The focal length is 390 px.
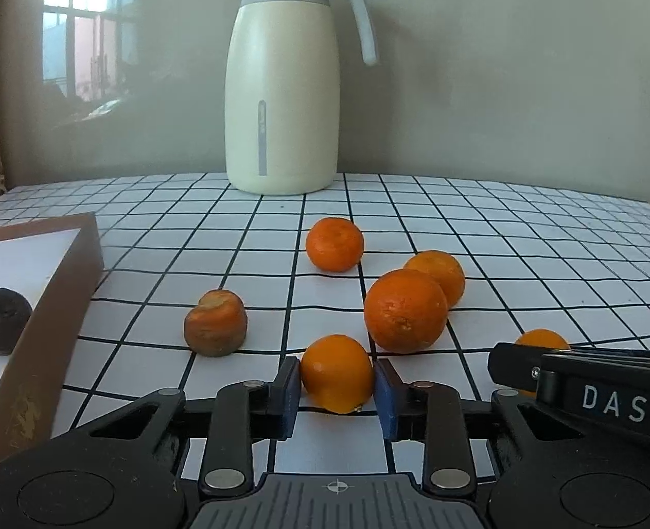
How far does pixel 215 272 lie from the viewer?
0.878 ft

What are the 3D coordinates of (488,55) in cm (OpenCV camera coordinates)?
(23.1, -30.1, 45.7)

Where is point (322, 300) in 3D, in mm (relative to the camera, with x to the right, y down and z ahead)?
(-2, 22, 238)

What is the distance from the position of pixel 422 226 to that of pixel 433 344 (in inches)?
6.82

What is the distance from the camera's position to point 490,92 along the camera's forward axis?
0.482 metres

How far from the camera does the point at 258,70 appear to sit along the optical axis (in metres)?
0.357

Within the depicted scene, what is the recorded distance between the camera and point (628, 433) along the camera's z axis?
0.199ft

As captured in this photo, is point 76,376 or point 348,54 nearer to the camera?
point 76,376

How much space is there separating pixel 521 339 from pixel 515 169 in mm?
458

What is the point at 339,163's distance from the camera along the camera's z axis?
53.1 centimetres

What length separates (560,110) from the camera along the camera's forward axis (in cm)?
48.4

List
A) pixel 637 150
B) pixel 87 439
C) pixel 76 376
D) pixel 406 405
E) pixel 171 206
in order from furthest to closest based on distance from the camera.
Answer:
pixel 637 150 → pixel 171 206 → pixel 76 376 → pixel 406 405 → pixel 87 439

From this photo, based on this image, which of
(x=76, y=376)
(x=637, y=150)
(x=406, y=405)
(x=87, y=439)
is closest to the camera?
(x=87, y=439)

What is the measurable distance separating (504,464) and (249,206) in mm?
354

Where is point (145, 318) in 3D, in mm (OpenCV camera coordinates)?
(-110, 32, 215)

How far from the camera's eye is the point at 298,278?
0.861 ft

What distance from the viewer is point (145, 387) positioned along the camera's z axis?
0.165 metres

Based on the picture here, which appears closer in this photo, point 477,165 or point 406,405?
point 406,405

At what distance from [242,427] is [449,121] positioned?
527 mm

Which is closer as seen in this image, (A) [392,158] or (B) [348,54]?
(B) [348,54]

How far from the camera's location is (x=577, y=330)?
20.8cm

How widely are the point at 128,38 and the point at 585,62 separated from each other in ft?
2.302

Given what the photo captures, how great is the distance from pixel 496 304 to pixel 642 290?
164mm
